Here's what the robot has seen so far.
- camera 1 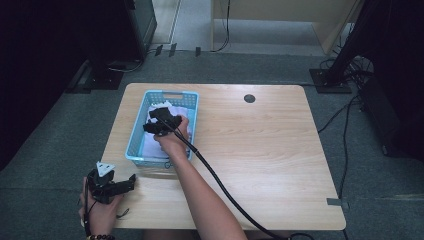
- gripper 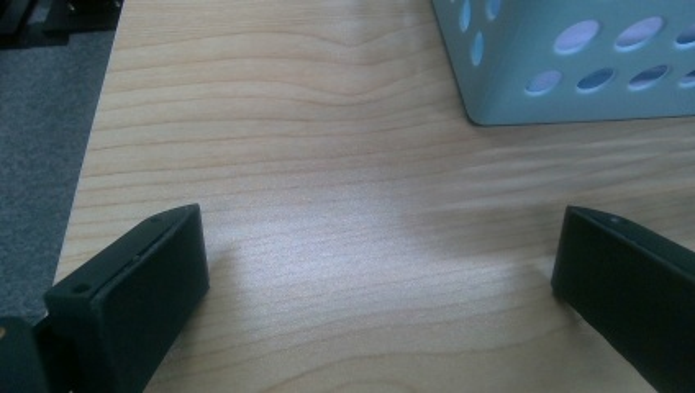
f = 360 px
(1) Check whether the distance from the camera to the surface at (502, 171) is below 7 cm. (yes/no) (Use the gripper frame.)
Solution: No
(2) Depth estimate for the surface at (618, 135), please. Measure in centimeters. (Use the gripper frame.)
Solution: 12.5
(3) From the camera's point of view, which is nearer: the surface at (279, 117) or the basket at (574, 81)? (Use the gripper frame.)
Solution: basket at (574, 81)
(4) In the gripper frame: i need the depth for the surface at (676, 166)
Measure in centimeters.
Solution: 11.9
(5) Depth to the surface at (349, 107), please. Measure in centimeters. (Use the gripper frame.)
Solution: 13.1
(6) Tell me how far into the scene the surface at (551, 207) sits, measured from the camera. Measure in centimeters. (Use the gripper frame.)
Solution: 11.3
